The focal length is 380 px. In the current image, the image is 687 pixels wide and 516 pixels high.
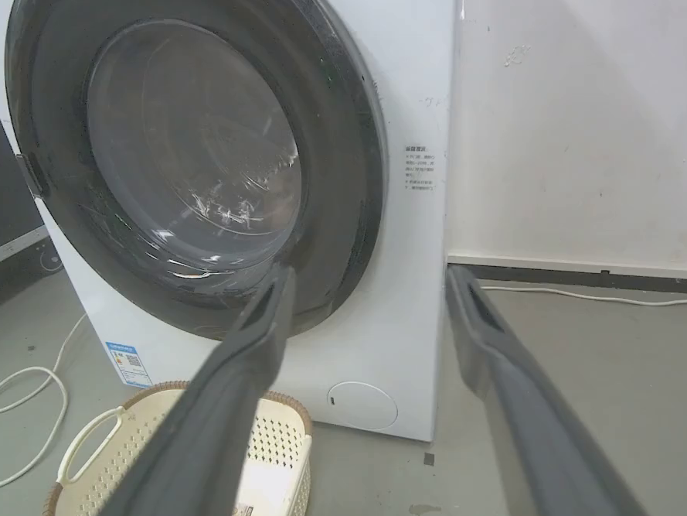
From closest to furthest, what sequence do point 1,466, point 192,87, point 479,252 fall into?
1. point 192,87
2. point 1,466
3. point 479,252

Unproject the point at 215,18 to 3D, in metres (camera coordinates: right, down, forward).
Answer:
(-0.120, -0.222, 0.351)

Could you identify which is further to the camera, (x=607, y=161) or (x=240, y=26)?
(x=607, y=161)

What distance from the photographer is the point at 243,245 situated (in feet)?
1.808

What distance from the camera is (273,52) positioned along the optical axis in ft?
1.133

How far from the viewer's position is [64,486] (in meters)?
0.460

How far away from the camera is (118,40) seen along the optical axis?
1.388 feet

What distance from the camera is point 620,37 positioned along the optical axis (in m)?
0.695

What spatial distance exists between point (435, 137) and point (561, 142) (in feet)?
2.009

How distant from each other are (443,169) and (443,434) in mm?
477

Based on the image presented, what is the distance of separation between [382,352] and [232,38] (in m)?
0.411

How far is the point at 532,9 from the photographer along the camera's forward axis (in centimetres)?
71.7

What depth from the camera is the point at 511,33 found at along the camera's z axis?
74.6 cm

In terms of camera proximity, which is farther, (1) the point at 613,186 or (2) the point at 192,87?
(1) the point at 613,186

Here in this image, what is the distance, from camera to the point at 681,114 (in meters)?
0.724

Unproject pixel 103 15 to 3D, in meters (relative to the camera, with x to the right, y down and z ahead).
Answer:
(-0.250, -0.252, 0.391)

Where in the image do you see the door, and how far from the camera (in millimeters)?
(192,151), 503 millimeters

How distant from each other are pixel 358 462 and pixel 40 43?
70.6 centimetres
